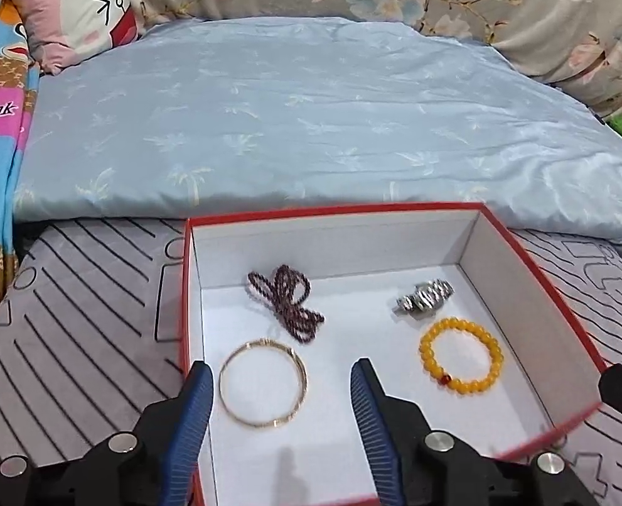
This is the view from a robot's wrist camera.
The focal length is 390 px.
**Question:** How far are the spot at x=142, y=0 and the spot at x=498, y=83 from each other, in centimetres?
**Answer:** 93.0

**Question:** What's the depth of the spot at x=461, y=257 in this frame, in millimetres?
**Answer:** 322

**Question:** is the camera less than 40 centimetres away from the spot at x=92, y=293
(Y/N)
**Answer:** Y.

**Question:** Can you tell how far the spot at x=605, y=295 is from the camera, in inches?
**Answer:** 12.3

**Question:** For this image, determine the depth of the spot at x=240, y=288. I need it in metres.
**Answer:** 0.280

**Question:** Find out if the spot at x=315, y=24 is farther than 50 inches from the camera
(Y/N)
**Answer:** N.

